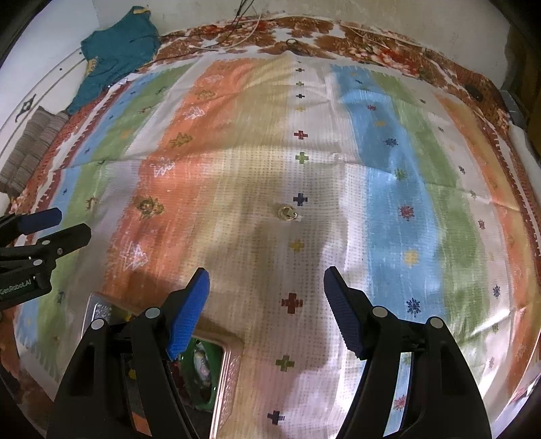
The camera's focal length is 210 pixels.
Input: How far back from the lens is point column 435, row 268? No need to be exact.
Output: roughly 19 centimeters
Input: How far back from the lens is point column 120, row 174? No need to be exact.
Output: roughly 26 centimeters
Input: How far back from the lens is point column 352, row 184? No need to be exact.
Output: roughly 24 centimeters
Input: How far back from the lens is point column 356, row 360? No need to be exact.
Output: roughly 16 centimeters
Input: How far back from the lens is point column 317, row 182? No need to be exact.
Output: roughly 24 centimeters
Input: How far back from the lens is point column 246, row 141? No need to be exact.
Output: roughly 28 centimeters
